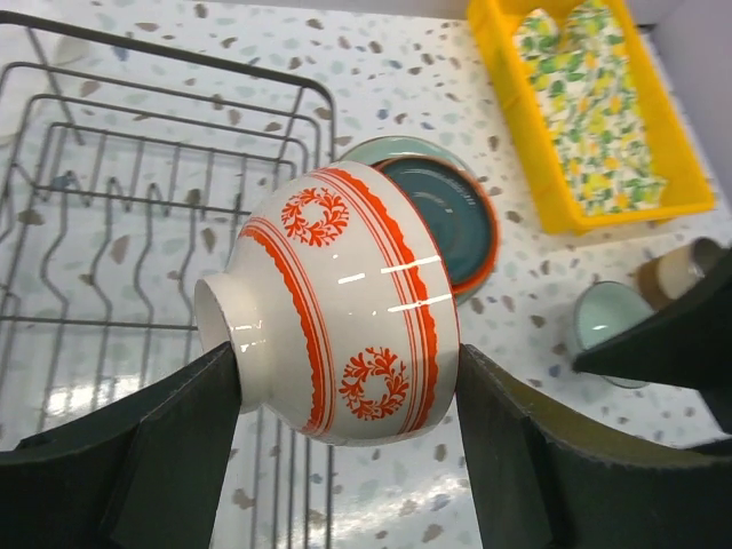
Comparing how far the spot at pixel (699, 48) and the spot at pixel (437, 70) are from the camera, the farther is the spot at pixel (699, 48).
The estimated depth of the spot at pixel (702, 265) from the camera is 49 centimeters.
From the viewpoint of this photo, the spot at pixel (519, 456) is 8 centimeters away.
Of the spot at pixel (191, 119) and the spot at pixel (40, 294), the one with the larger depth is the spot at pixel (191, 119).
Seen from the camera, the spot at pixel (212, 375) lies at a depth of 12 centimeters.
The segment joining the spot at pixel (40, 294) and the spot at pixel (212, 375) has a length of 33 centimeters.
